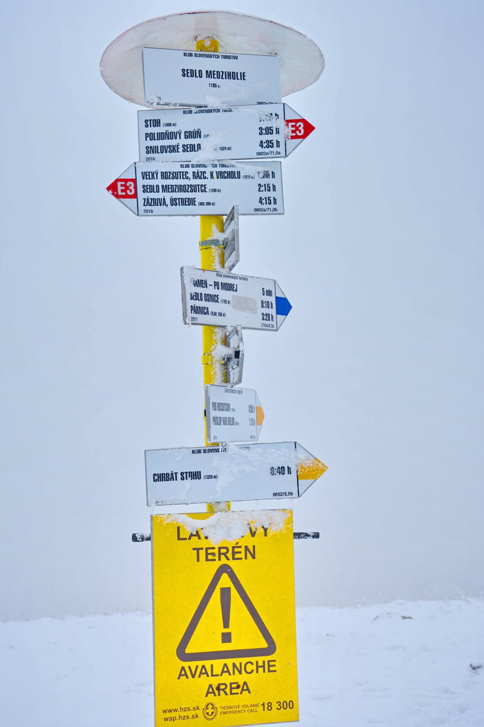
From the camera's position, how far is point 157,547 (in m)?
2.54

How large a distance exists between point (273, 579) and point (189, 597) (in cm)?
31

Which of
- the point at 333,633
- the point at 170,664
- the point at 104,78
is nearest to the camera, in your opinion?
the point at 170,664

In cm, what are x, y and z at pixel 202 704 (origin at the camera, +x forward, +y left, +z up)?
(253, 14, -120)

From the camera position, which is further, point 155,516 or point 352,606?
point 352,606

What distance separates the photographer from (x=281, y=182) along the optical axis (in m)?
2.85

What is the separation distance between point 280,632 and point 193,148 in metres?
1.83

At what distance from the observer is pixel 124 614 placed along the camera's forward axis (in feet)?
16.5

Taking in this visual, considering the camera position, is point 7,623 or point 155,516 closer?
point 155,516

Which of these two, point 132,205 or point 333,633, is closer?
point 132,205

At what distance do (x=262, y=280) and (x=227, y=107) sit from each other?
67cm

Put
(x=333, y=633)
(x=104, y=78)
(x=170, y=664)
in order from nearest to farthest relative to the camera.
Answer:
(x=170, y=664) → (x=104, y=78) → (x=333, y=633)

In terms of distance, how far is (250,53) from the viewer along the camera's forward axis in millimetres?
2975

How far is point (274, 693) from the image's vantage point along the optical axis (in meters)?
2.58

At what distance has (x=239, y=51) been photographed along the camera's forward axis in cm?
299

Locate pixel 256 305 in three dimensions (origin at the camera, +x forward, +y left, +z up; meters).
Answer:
(2.77, -0.05, 0.22)

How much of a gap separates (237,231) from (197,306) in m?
0.31

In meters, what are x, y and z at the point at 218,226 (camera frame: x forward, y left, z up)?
(2.80, 0.09, 0.53)

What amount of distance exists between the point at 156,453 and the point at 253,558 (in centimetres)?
53

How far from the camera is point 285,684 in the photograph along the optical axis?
260cm

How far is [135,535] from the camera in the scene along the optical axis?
252cm

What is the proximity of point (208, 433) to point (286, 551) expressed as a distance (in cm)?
53

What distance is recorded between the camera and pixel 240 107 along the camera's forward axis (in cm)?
278
